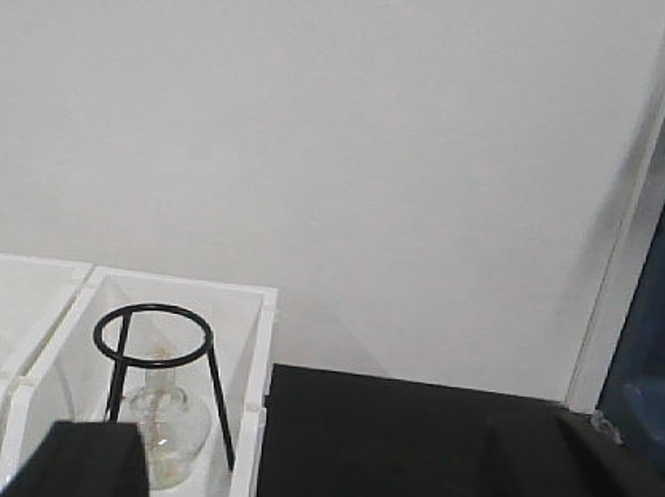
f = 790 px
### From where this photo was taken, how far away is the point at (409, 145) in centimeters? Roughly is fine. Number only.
67

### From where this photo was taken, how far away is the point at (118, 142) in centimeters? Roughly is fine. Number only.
68

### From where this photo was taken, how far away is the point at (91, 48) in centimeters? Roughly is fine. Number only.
65

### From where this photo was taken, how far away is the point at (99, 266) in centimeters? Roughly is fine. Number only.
66

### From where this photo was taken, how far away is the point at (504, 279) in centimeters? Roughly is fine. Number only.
72

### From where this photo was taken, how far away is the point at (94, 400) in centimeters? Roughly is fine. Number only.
64

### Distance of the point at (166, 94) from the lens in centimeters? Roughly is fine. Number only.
66

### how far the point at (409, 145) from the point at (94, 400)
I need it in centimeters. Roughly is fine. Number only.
33

